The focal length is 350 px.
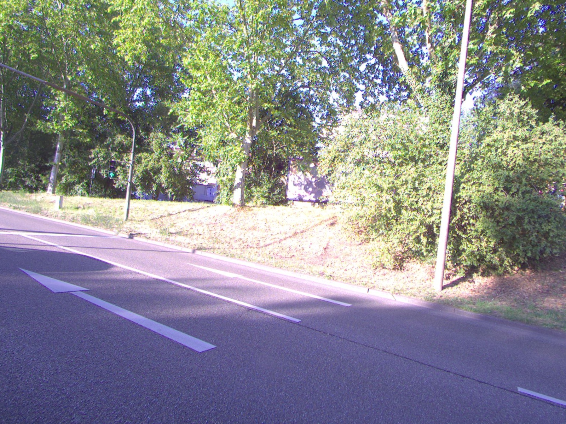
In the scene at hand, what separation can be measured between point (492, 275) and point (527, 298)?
4.48 ft

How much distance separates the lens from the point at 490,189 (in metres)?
9.05

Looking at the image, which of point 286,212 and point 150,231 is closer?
point 150,231

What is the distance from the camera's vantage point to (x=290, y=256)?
1272 centimetres

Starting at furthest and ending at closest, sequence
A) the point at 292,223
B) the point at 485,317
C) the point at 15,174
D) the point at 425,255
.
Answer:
the point at 15,174
the point at 292,223
the point at 425,255
the point at 485,317

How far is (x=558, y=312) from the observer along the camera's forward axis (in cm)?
758

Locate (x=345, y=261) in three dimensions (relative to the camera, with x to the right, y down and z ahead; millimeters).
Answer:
(2196, 1665, 12024)

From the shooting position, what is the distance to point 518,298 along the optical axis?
8.74 meters

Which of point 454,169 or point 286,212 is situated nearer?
point 454,169

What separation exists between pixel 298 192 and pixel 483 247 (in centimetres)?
1511

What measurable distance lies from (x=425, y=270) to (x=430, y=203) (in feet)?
6.87

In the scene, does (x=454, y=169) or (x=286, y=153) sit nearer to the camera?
(x=454, y=169)

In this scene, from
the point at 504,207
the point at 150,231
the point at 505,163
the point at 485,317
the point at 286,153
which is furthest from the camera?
the point at 286,153

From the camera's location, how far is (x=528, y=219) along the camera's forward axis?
29.5 ft

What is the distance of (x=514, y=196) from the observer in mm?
10312

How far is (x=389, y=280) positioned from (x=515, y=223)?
11.8ft

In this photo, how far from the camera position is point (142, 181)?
1193 inches

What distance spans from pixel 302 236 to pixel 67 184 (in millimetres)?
36173

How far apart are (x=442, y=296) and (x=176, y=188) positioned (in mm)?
25859

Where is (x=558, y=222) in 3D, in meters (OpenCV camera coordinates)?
(7.95, 0.28, 9.69)

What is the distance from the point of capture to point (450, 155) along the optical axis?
30.0 ft

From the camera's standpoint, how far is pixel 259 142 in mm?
25202

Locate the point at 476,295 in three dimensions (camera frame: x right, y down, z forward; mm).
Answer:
(5127, 2128, 8949)
